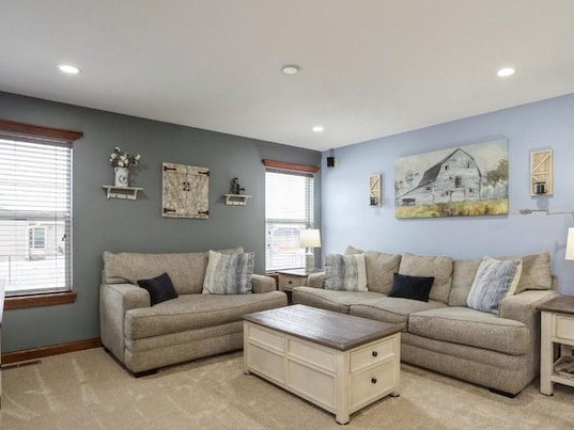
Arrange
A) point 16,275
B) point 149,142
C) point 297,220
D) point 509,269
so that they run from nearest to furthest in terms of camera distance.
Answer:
point 509,269
point 16,275
point 149,142
point 297,220

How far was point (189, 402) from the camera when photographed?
2627 mm

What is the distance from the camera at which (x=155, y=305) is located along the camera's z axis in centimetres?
351

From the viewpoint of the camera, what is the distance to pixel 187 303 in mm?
3561

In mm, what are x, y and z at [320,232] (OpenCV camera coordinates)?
(515, 265, 5736)

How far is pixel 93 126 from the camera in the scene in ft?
13.2

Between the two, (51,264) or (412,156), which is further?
(412,156)

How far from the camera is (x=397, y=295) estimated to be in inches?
152

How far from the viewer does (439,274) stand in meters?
3.80

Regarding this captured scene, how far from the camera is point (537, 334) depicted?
275 cm

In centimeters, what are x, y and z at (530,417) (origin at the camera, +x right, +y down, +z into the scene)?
(157, 131, 230)

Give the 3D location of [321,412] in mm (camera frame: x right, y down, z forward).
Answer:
(226, 1298, 2423)

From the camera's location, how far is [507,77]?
300cm

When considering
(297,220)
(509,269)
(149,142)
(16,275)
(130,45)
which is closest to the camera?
(130,45)

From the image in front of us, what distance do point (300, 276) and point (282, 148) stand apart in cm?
191

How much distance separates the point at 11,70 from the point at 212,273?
248cm

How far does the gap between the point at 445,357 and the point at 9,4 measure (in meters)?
3.70

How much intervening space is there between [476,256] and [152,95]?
12.0 feet

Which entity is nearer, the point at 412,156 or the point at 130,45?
the point at 130,45

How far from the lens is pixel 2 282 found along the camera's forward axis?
2.49 metres

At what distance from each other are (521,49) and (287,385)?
2876 millimetres

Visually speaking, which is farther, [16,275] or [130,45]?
[16,275]

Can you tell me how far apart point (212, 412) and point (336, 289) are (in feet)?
7.06
